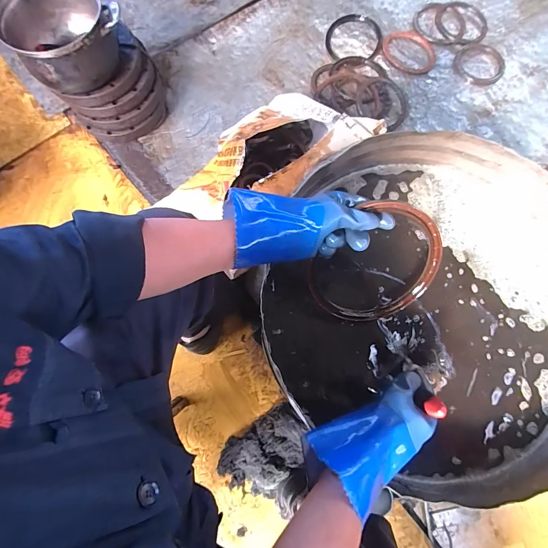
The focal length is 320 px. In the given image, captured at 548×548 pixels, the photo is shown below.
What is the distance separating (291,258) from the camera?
0.411 meters

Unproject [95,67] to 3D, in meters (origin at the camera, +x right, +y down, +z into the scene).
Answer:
(-0.408, -0.474, 0.768)

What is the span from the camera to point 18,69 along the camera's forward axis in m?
1.087

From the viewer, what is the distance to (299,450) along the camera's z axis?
0.743m

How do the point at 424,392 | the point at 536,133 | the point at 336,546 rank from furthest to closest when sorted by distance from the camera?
the point at 536,133
the point at 424,392
the point at 336,546

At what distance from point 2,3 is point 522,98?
1361 millimetres

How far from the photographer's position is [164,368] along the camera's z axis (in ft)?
1.456

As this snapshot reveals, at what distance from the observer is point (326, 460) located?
1.117 feet

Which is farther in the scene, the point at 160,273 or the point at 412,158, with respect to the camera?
the point at 412,158

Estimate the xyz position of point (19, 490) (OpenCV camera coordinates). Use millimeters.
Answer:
(-155, 133, 197)

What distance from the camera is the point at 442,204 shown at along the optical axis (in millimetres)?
588

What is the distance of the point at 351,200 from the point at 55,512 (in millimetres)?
409

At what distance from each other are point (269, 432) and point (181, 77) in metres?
1.032

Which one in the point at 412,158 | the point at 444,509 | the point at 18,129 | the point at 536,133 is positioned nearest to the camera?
the point at 412,158

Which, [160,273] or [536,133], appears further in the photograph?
[536,133]

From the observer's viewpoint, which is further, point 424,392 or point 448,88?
point 448,88

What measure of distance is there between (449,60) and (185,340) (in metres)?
1.105

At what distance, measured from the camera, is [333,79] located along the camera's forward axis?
0.944 meters

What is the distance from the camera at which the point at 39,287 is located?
0.260 meters

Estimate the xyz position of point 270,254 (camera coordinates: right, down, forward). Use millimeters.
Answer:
(-3, -23, 398)

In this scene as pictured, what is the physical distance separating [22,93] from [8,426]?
1.179 meters

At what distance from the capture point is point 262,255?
0.394 meters

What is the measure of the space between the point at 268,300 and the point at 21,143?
93.0cm
